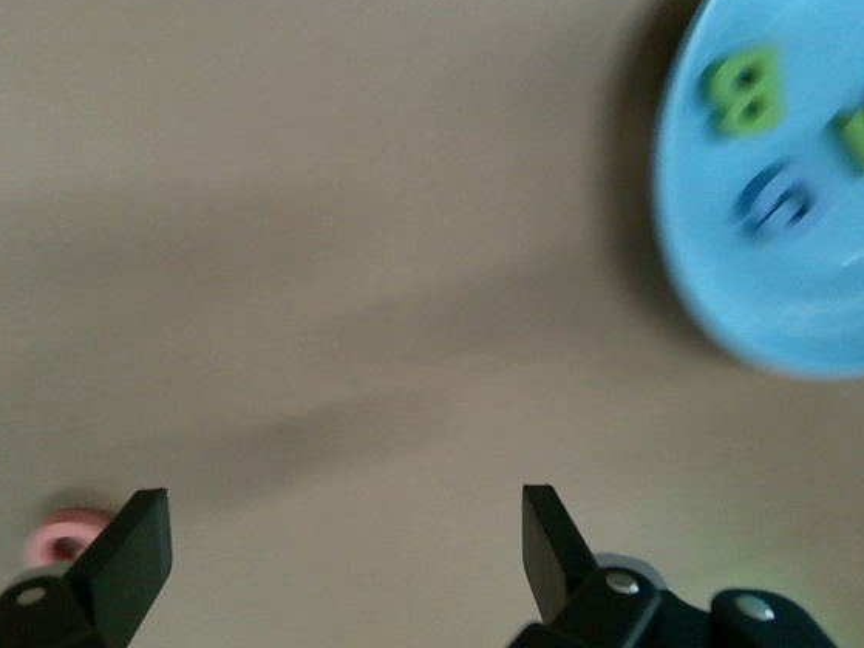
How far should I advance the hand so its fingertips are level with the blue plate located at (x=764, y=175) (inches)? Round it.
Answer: about 3 inches
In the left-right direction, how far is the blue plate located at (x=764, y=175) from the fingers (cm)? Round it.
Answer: right 16 centimetres
